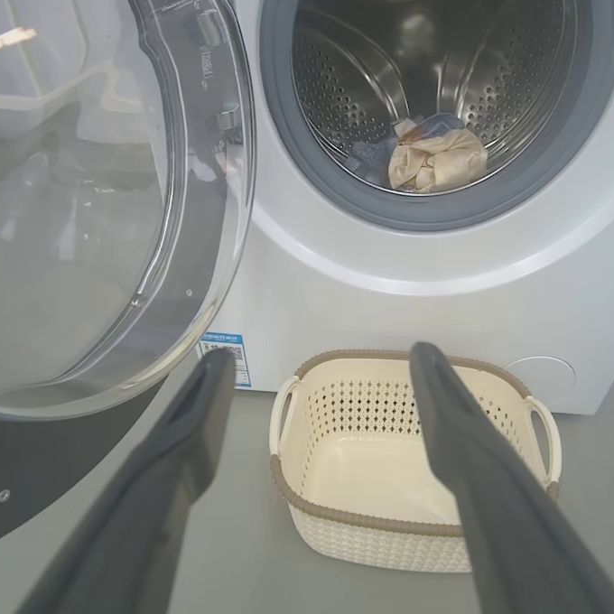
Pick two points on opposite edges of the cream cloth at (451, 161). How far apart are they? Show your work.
Actual size ≈ 11.3 cm
Opposite edges: (392, 152), (485, 167)
Size in pixels = √((485 - 392)² + (167 - 152)²) = 94 px
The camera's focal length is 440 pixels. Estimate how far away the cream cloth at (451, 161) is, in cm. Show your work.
Depth = focal length · actual size / size in pixels = 440 · 11.3 / 94 = 52.9 cm
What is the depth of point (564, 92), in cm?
41.3
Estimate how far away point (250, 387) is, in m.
0.651
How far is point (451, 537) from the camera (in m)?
0.359
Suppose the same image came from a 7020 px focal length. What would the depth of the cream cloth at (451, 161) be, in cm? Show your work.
Depth = focal length · actual size / size in pixels = 7020 · 11.3 / 94 = 843.9 cm
